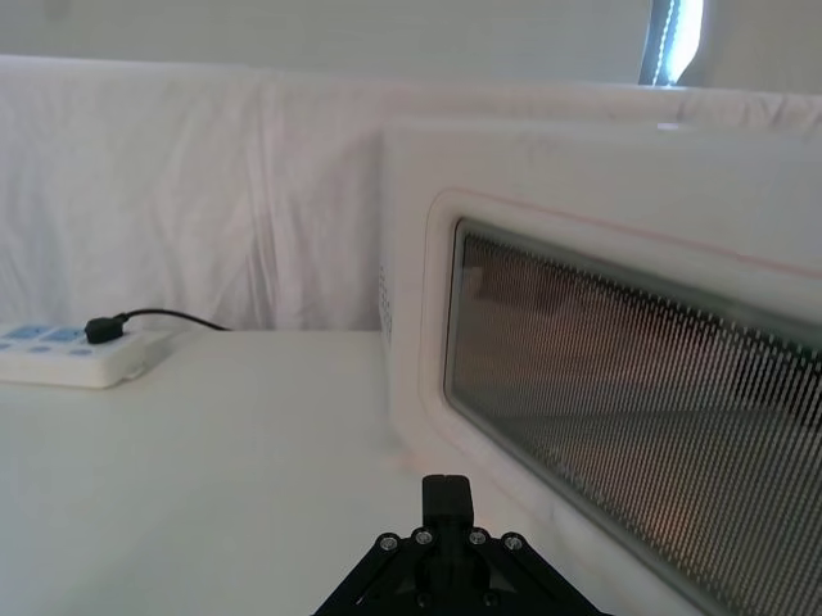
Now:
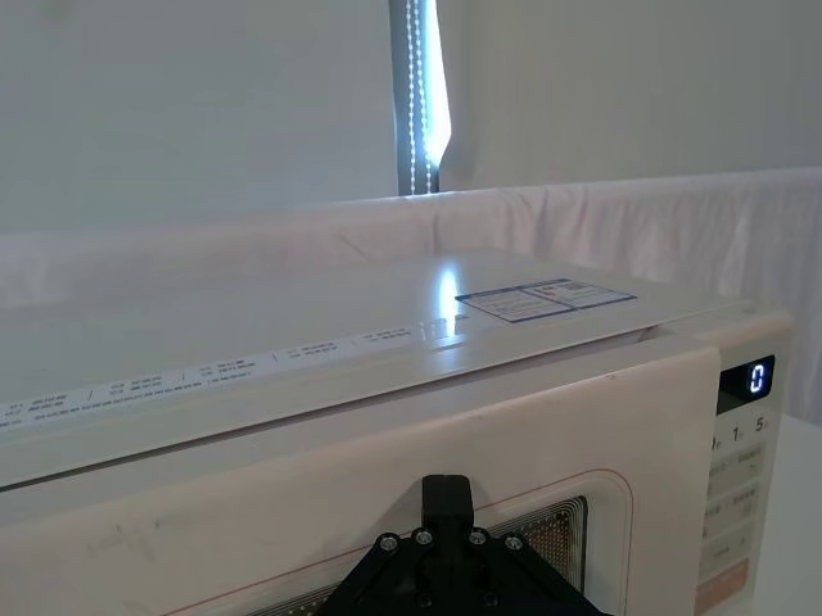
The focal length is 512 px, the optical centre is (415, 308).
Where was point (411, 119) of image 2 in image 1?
[665, 32]
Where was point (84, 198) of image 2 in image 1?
[401, 71]
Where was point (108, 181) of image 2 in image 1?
[419, 60]
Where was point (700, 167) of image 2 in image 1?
out of view
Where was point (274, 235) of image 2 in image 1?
[560, 98]
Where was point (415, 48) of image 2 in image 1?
out of view
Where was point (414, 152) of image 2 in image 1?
[658, 63]
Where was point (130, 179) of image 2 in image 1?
[434, 60]
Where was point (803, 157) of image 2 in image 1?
out of view
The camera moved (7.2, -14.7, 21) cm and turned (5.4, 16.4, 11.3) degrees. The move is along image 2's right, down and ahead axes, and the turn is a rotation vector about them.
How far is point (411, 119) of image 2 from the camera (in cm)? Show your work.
Same point in image 1: (665, 32)
Lens distortion: small
Corrected for the turn = (665, 32) rotated by (-5.4, -16.4, -11.3) degrees = (450, 84)
Parallax in x = 450 - 411 = 39 px
Pixels from centre = 450 - 415 = 35 px
Depth = (focal length * move right - pixels from centre * move ahead) / parallax = (512 * 7.2 - 35 * 21) / 39 = (3686.4 - 735) / 39 = 2951.4 / 39 = 75.7 cm
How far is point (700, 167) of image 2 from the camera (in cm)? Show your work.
Same point in image 1: out of view, so can't triangulate
Estimated depth: about 96.1 cm
